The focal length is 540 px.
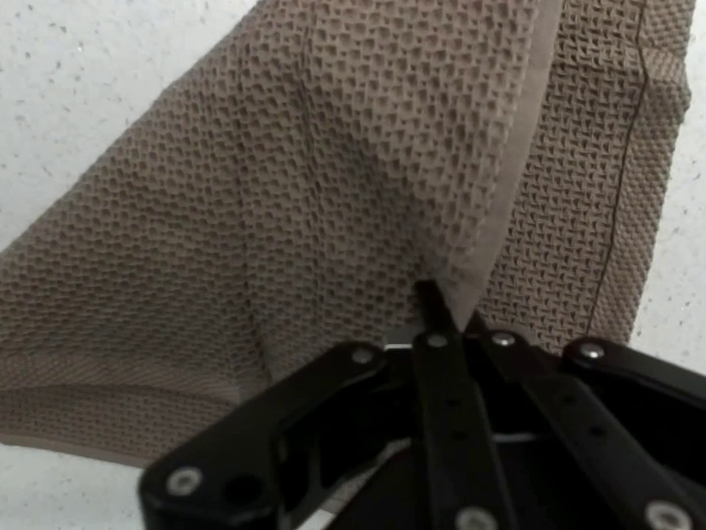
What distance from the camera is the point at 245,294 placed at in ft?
0.631

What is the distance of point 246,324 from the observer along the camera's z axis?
0.652 feet

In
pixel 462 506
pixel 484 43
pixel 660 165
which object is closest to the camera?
pixel 462 506

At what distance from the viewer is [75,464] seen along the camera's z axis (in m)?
0.280

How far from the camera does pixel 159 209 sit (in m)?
0.180

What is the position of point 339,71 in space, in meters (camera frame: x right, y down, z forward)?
(-0.004, -0.059, 0.162)

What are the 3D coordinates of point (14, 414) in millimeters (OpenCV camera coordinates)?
(-167, 74, 263)

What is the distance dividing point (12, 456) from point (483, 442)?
11.44 inches

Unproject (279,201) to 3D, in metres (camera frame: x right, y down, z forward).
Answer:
(-0.025, -0.021, 0.179)

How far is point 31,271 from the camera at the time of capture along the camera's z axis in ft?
0.601

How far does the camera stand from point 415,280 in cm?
17.1

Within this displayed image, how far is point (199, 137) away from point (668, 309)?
0.207m

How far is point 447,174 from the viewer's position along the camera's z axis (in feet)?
0.515

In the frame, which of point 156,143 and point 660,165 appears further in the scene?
point 660,165

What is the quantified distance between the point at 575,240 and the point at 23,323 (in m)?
0.217

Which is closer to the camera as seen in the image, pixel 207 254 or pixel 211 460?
pixel 211 460

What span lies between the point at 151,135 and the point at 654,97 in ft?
0.601

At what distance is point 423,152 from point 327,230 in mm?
41

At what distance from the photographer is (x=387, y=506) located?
8.3 centimetres

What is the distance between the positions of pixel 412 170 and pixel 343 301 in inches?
2.00

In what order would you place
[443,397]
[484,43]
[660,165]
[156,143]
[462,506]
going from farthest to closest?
[660,165] → [156,143] → [484,43] → [443,397] → [462,506]

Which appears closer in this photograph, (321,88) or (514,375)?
(514,375)

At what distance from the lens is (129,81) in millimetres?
226
